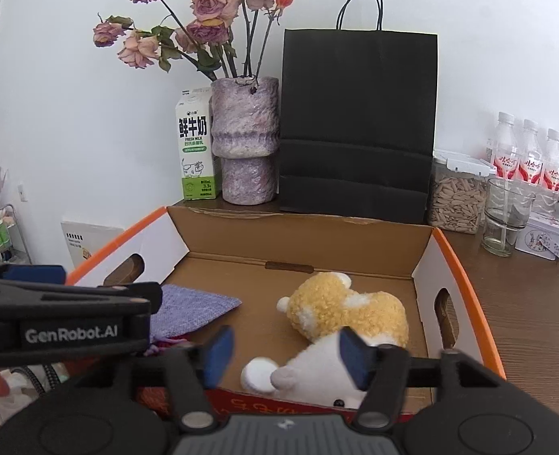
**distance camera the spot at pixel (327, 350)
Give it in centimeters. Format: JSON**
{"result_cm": 16.9}

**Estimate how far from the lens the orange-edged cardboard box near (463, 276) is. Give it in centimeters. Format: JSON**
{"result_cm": 20.6}

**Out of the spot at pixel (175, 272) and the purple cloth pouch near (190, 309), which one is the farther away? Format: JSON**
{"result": "spot at pixel (175, 272)"}

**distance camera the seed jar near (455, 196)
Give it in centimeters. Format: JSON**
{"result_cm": 43.2}

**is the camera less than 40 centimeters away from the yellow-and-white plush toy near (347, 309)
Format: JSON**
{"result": true}

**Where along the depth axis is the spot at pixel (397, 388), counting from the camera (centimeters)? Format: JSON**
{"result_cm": 6.4}

